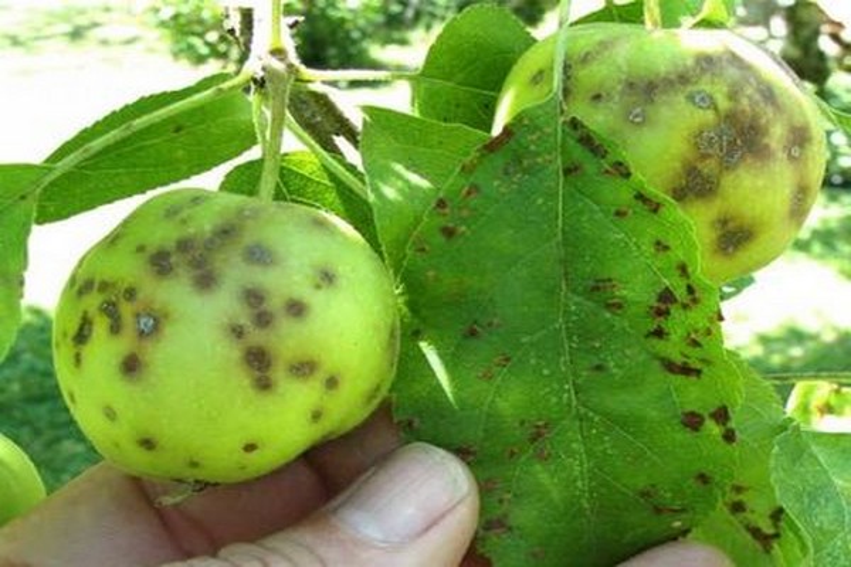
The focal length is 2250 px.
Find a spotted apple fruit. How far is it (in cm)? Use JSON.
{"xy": [224, 335], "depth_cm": 30.3}
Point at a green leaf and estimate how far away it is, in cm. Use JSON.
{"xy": [148, 149], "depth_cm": 35.2}
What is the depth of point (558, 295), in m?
0.316
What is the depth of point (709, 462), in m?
0.324
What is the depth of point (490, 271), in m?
0.316
